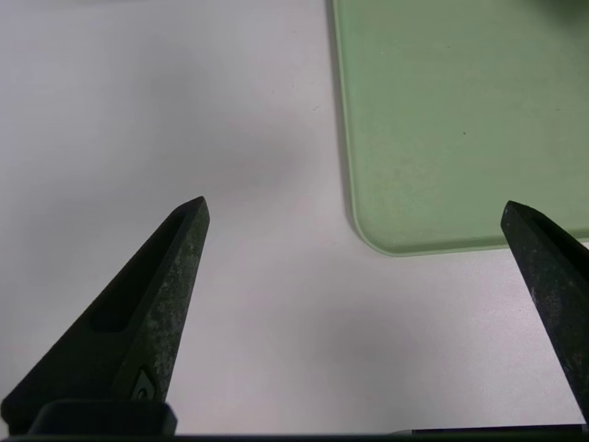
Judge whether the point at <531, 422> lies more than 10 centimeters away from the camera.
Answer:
yes
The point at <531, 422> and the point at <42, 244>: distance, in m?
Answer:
0.426 meters
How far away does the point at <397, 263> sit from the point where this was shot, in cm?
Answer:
30.1 centimeters
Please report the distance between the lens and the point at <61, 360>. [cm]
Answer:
7.0 centimeters
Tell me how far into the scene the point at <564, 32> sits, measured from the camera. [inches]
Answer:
10.7 inches
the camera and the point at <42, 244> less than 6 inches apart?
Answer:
no
